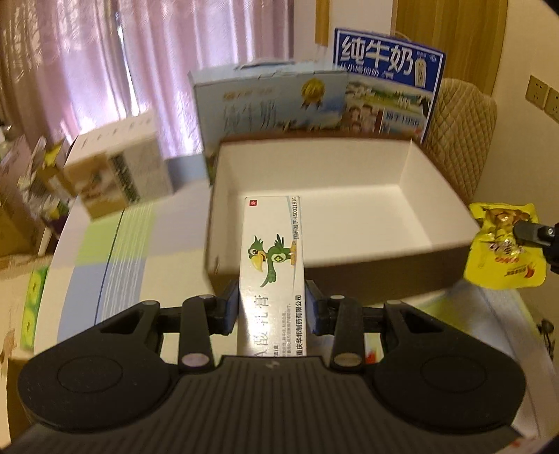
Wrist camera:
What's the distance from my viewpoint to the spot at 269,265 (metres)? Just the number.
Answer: 0.140
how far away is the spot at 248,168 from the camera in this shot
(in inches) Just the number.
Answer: 16.9
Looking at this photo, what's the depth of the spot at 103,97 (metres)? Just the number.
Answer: 1.038
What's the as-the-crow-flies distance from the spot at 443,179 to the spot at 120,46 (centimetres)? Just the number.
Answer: 137.4
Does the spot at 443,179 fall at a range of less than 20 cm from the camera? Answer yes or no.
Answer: no
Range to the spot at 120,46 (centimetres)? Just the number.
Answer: 87.7
